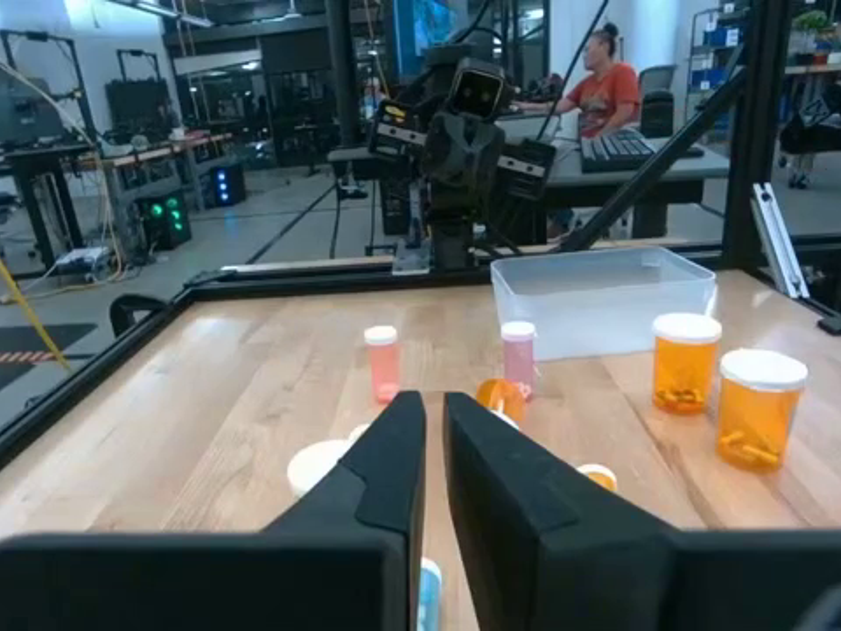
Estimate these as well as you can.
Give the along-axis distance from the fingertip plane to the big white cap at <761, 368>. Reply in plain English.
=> Along the tool axis, the big white cap at <761, 368> sits beyond the tool tip by 21.4 cm.
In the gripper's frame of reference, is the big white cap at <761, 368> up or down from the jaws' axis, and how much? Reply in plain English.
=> The up/down offset of the big white cap at <761, 368> from the tool axis, in the end effector's frame, is 8.8 cm down.
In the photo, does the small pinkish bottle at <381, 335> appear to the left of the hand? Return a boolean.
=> True
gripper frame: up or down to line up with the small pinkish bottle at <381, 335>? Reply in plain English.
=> To aim directly at the small pinkish bottle at <381, 335>, the end effector must shift, in its own frame, down.
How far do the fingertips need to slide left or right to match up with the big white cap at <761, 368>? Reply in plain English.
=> Taken left-right from the claw, the big white cap at <761, 368> is located 21.8 cm right.
